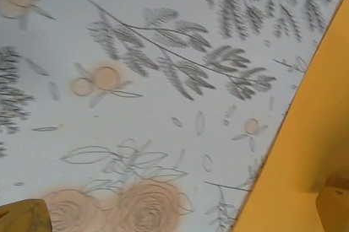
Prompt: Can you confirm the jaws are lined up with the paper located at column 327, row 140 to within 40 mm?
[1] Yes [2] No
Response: 2

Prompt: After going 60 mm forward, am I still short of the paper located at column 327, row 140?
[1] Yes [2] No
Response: 1

